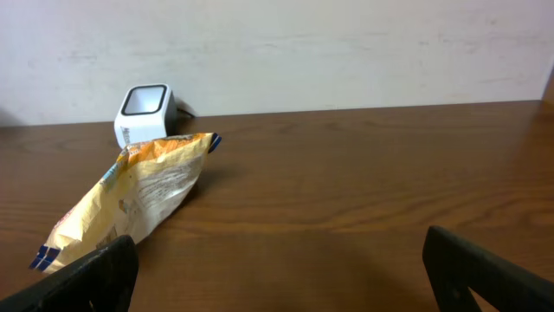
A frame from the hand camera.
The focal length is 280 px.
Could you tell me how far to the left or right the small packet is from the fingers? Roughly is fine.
left: 15 centimeters

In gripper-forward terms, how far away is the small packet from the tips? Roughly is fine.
19 centimeters

